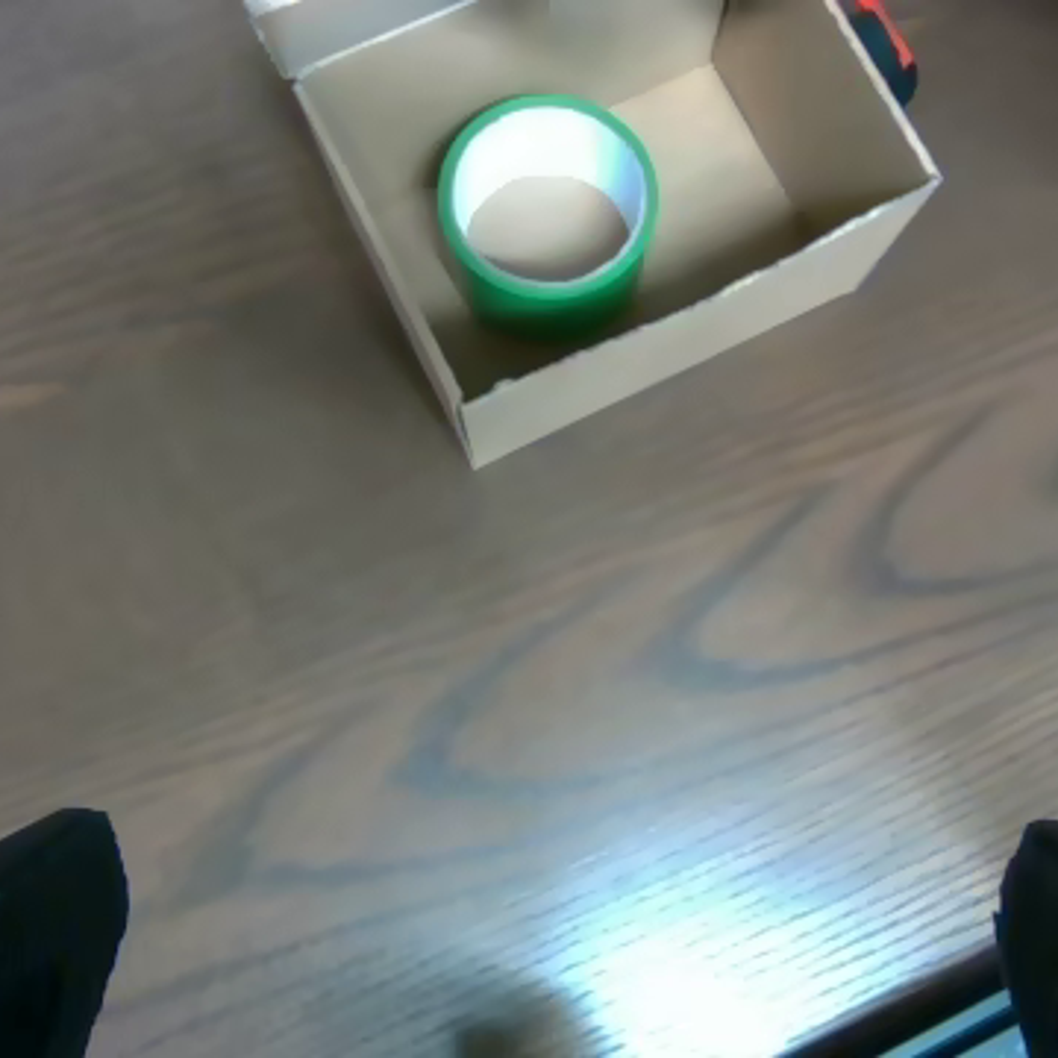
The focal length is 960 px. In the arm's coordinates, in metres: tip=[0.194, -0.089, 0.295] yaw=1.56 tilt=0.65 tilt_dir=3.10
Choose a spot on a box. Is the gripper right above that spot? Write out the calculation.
Box: at (794, 171)
Going straight down, the gripper lands at: (531, 751)
Error right in the picture ~ 0.112 m
Error up in the picture ~ 0.252 m
Picture right, in the arm's axes = (cos(yaw), sin(yaw)) = (cos(1.56), sin(1.56)) = (0.011, 1.000)
Picture up, in the arm's axes = (-sin(yaw), cos(yaw)) = (-1.000, 0.011)
Move = error right * picture right + error up * picture up = 0.112 * (0.011, 1.000) + 0.252 * (-1.000, 0.011) = (-0.251, 0.115) m
New position = tip + move = (0.194, -0.089) + (-0.251, 0.115) = (-0.057, 0.026) m
Distance to move = sqrt((-0.251)**2 + 0.115**2) = 0.276 m
Lined up (within 0.02 m)? 0.276 >= 0.02, so no
